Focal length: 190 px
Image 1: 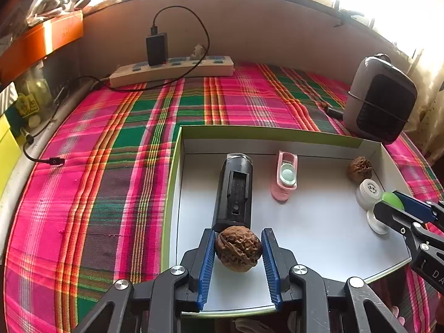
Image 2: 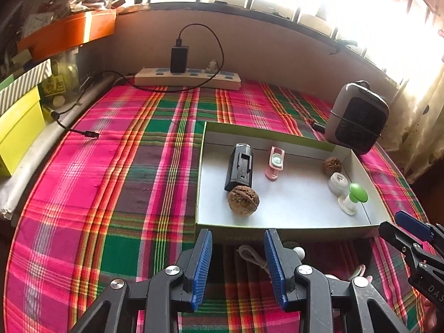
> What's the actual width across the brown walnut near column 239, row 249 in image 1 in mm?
27
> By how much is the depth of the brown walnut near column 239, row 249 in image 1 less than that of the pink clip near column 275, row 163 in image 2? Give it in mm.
112
